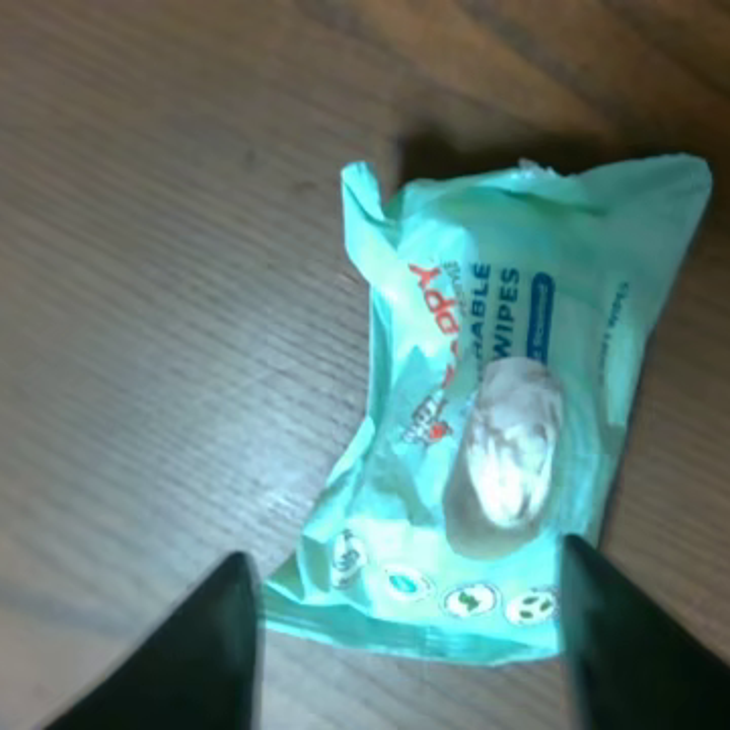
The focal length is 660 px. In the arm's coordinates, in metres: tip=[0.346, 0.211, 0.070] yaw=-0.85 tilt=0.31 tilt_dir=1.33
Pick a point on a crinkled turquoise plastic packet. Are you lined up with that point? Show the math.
Crinkled turquoise plastic packet: at (516, 260)
Going straight down, the gripper lands at: (428, 500)
Gap right in the image ≈ 0.015 m
Gap up in the image ≈ 0.048 m
Image right, in the arm's axes = (cos(yaw), sin(yaw)) = (cos(-0.85), sin(-0.85)) = (0.660, -0.751)
Image up, in the arm's axes = (-sin(yaw), cos(yaw)) = (0.751, 0.660)
Move = gap right × image right + gap up × image up = 0.015 × (0.660, -0.751) + 0.048 × (0.751, 0.660) = (0.046, 0.020) m
Target = tip + move = (0.346, 0.211) + (0.046, 0.020) = (0.392, 0.231) m
Distance to move = √(0.046² + 0.020²) = 0.050 m
Lined up (within 0.02 m)? 0.050 ≥ 0.02, so no
